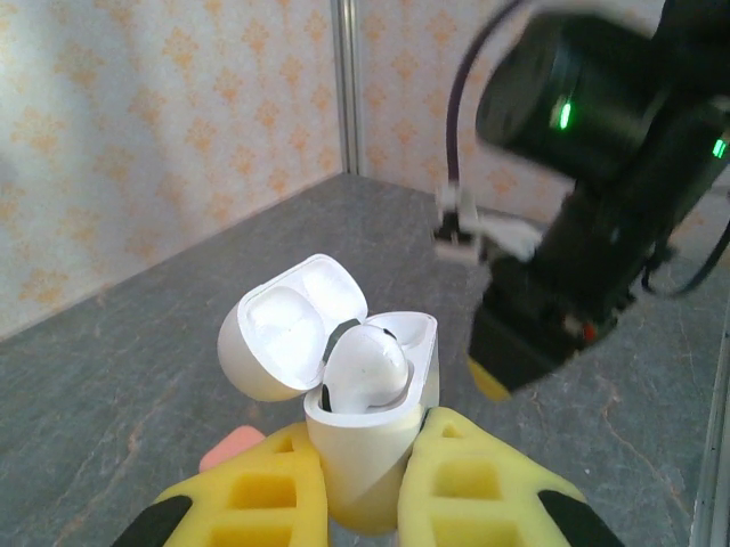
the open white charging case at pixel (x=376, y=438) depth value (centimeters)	7
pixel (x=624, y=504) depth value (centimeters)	35
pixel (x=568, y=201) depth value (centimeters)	26
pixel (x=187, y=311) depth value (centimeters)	59
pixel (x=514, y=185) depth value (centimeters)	81
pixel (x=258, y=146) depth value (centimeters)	80
